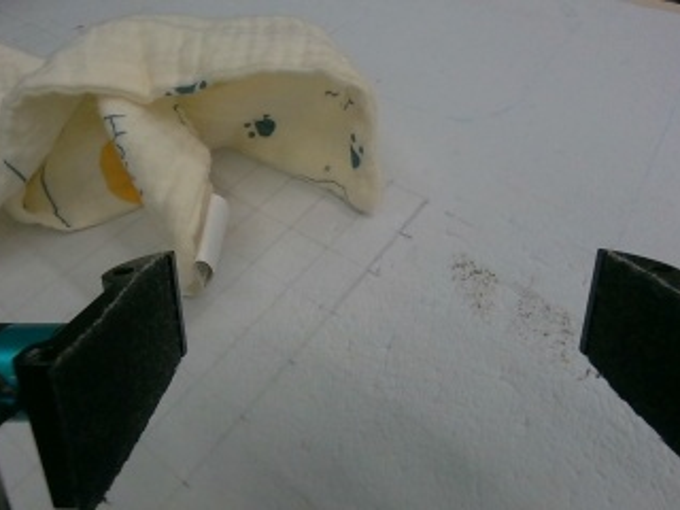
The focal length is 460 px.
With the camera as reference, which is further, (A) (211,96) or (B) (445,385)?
(A) (211,96)

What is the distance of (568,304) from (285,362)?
10.3cm

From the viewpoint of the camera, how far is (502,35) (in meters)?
0.30

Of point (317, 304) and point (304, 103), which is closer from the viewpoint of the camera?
point (317, 304)

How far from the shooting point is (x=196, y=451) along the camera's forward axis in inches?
5.41

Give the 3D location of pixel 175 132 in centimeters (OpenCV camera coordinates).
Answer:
(-6.4, -4.7, 17.7)

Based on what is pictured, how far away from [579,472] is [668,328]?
77 millimetres

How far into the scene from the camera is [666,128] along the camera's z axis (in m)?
0.23

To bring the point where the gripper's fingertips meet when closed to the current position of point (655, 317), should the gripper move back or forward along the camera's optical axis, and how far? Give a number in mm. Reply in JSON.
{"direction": "back", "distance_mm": 35}

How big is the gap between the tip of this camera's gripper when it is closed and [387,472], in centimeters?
6.0

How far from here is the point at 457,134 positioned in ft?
0.77

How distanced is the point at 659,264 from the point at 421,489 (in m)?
0.09

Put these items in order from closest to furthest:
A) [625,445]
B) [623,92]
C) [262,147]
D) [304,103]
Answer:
[625,445] → [304,103] → [262,147] → [623,92]

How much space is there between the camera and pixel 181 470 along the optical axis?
134 millimetres

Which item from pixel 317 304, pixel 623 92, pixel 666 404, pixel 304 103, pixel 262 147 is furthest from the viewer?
pixel 623 92

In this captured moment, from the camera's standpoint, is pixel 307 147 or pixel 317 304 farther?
pixel 307 147

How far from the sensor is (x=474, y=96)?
10.07 inches

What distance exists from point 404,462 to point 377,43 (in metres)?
0.26

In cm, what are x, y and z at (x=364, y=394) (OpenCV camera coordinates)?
(0.8, 4.5, 14.8)

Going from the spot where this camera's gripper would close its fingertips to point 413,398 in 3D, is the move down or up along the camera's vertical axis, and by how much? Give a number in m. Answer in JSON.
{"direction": "down", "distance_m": 0.039}

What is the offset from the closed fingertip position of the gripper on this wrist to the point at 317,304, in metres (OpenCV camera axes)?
(-0.015, 0.012, 0.058)

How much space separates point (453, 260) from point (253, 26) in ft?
0.41

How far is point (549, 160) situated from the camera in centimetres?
22.0

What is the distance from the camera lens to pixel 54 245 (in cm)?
19.2

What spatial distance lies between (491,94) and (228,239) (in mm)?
168

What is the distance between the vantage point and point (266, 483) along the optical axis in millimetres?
131

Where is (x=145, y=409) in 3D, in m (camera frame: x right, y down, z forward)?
(-0.035, 0.027, 0.081)
